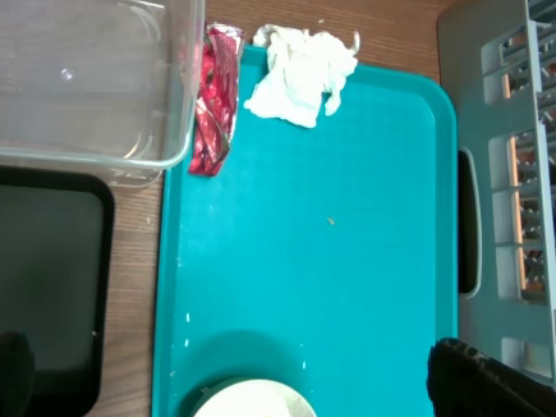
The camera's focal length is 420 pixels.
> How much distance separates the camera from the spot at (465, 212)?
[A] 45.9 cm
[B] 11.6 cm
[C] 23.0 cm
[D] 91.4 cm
[A] 45.9 cm
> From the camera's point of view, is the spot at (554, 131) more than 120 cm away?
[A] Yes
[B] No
[B] No
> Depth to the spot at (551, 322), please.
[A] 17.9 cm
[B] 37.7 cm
[B] 37.7 cm
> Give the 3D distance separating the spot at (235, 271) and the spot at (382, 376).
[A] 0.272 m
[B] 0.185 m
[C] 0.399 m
[B] 0.185 m
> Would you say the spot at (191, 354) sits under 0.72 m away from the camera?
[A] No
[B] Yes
[B] Yes
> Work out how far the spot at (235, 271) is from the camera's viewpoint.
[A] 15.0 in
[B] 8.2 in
[A] 15.0 in
